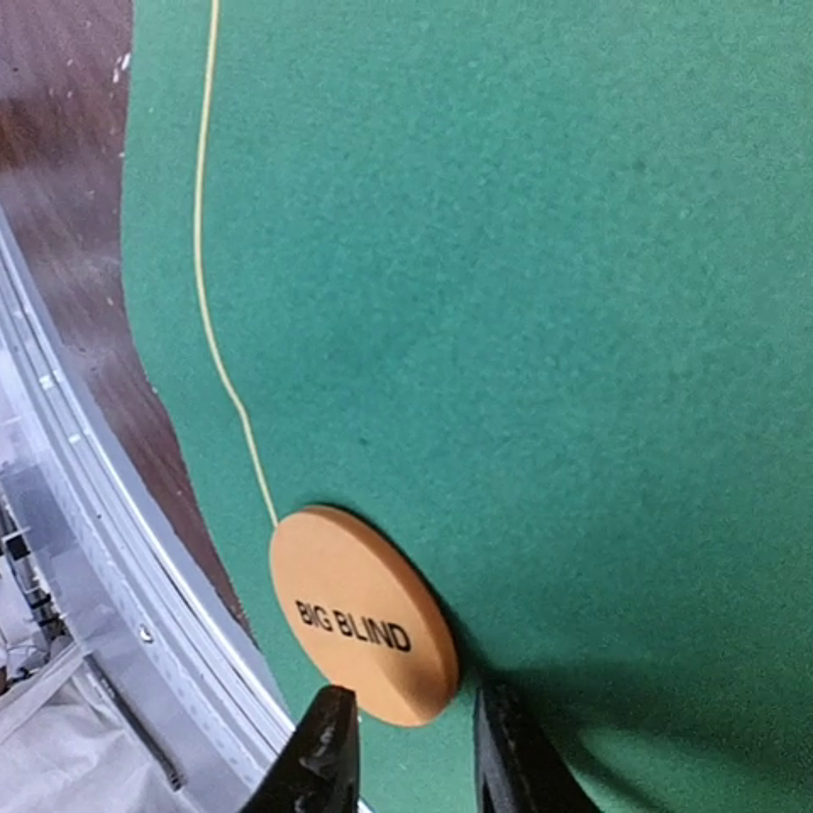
[INFO] fingertip-to-orange disc at (363,613) lateral offset: 1 centimetre to the left
